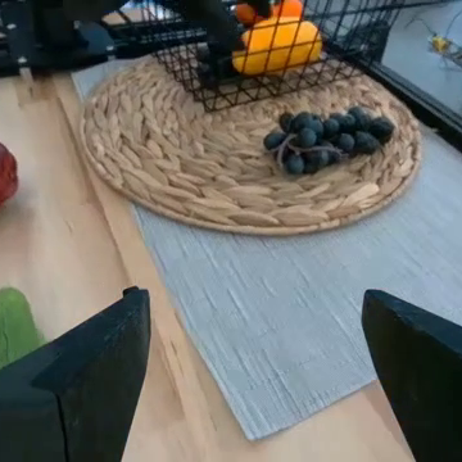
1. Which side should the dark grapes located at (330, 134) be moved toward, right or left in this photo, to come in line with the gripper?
left
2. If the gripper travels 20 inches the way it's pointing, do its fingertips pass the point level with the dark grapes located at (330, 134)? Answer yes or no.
yes
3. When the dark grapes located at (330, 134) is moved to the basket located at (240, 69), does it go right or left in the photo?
left
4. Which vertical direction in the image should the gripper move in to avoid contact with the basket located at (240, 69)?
down
